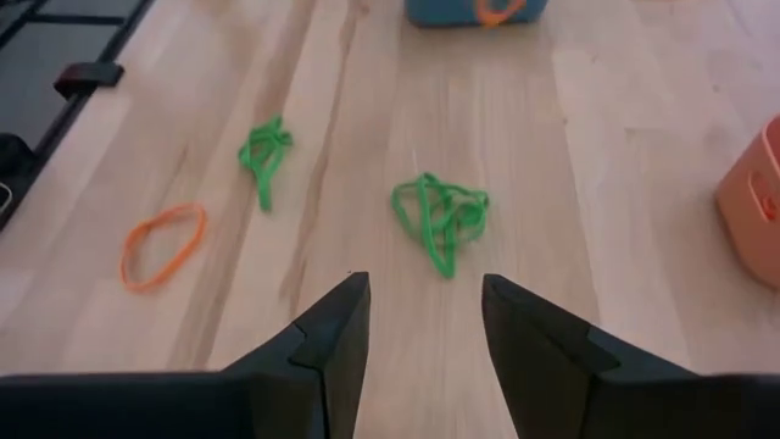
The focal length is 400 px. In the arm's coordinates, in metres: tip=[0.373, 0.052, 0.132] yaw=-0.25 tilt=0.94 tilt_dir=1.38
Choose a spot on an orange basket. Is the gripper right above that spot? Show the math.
Orange basket: pixel (748, 189)
Going straight down, the gripper lands at: (429, 384)
Gap right in the image ≈ 0.199 m
Gap up in the image ≈ 0.102 m
Image right, in the arm's axes = (cos(yaw), sin(yaw)) = (cos(-0.25), sin(-0.25)) = (0.969, -0.247)
Image up, in the arm's axes = (-sin(yaw), cos(yaw)) = (0.247, 0.969)
Move = gap right · image right + gap up · image up = 0.199 · (0.969, -0.247) + 0.102 · (0.247, 0.969) = (0.218, 0.050) m
Goal = tip + move = (0.373, 0.052) + (0.218, 0.050) = (0.591, 0.102) m
Length of the move = √(0.218² + 0.050²) = 0.224 m
Lined up (within 0.02 m)? 0.224 ≥ 0.02, so no
